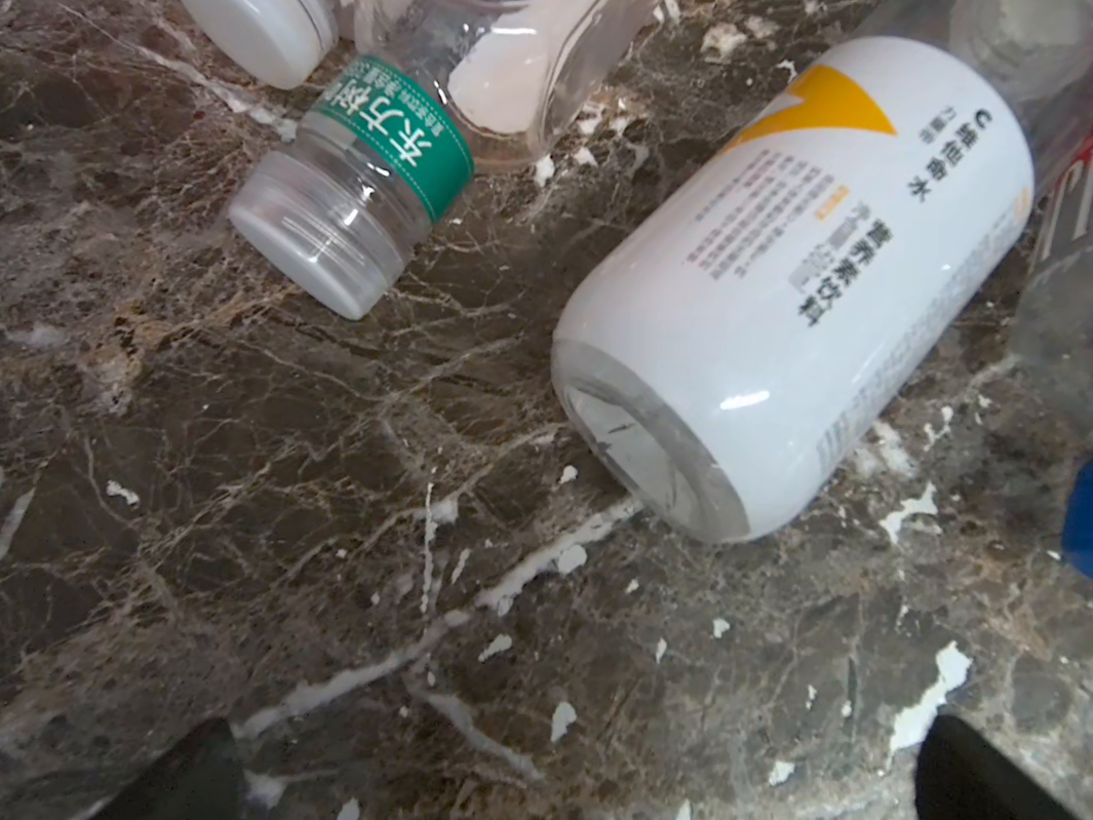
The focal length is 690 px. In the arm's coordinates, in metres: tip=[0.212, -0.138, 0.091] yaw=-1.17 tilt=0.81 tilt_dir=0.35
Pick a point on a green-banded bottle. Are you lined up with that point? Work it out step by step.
Green-banded bottle: at (375, 182)
Going straight down, the gripper lands at: (546, 697)
Gap right in the image ~ -0.042 m
Gap up in the image ~ 0.108 m
Image right, in the arm's axes = (cos(yaw), sin(yaw)) = (cos(-1.17), sin(-1.17)) = (0.390, -0.921)
Image up, in the arm's axes = (-sin(yaw), cos(yaw)) = (0.921, 0.390)
Move = gap right * image right + gap up * image up = -0.042 * (0.390, -0.921) + 0.108 * (0.921, 0.390) = (0.083, 0.081) m
Goal = tip + move = (0.212, -0.138) + (0.083, 0.081) = (0.295, -0.057) m
Length of the move = sqrt(0.083**2 + 0.081**2) = 0.116 m
Lined up (within 0.02 m)? 0.116 >= 0.02, so no
